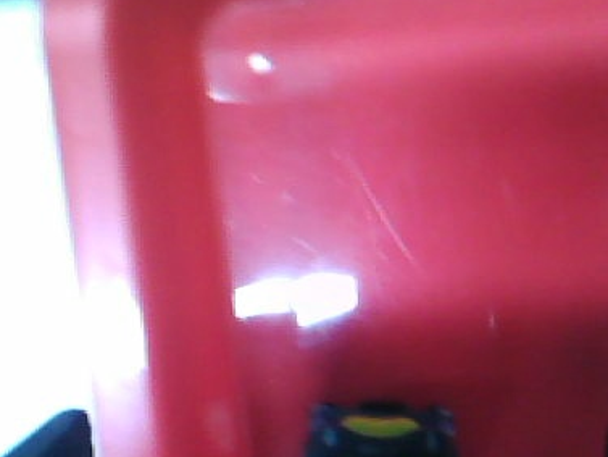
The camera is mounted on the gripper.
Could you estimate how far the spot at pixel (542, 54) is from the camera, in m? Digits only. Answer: 0.175
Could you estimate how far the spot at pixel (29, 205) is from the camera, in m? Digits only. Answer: 0.187
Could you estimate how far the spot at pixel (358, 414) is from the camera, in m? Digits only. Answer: 0.174
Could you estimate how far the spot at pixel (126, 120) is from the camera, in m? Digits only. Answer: 0.160
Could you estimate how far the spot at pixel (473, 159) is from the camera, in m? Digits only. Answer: 0.178
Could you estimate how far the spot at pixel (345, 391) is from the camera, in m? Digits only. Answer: 0.180
